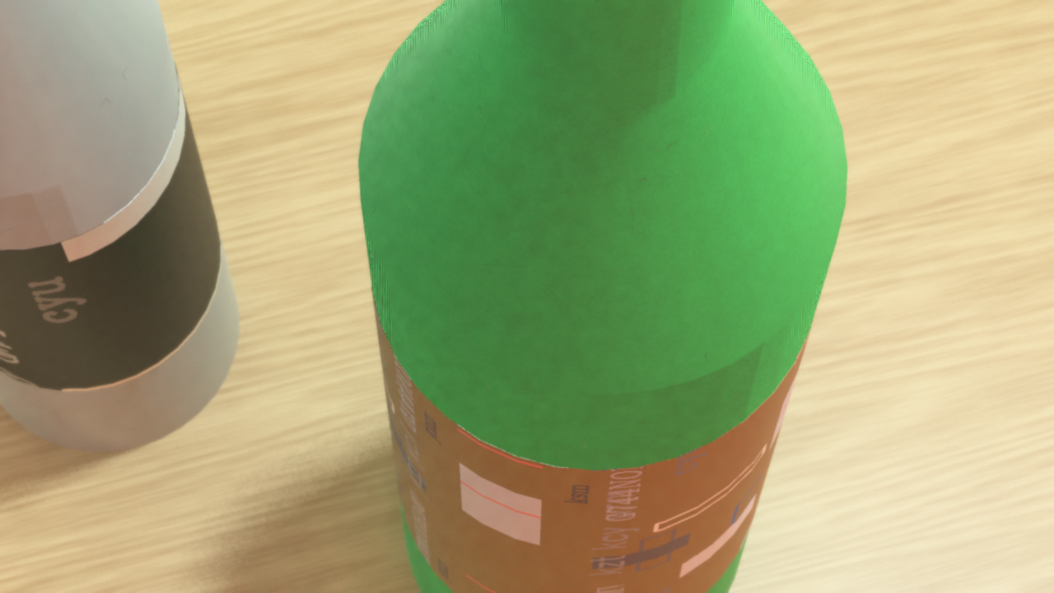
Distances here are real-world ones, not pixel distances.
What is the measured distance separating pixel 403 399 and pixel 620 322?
0.077m

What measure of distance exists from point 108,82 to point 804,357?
0.665 feet

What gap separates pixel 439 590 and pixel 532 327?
169mm

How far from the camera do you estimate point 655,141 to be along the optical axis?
341mm

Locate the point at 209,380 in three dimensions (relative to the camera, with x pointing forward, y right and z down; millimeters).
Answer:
(563, -71, 19)

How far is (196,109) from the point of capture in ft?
1.968

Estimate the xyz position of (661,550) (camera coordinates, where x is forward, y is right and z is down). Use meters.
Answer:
(0.459, 0.025, 0.046)

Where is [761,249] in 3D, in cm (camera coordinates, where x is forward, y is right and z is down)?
(36.7, 3.4, -0.7)

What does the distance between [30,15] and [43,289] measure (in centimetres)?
7.9

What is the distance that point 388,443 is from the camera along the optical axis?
0.568 meters

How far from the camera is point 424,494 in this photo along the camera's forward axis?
18.50 inches

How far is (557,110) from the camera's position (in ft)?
1.112

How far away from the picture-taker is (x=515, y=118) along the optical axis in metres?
0.344

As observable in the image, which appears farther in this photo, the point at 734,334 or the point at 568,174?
the point at 734,334

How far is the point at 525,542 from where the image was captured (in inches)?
17.81

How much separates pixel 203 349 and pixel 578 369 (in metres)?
0.192

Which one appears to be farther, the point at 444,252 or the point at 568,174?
the point at 444,252

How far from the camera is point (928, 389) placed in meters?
0.574

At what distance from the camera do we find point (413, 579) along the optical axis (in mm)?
556

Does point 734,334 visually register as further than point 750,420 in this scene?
No

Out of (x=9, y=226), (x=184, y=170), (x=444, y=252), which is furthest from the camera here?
(x=184, y=170)

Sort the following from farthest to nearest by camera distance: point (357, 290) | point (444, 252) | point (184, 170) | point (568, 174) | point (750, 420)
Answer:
point (357, 290), point (184, 170), point (750, 420), point (444, 252), point (568, 174)
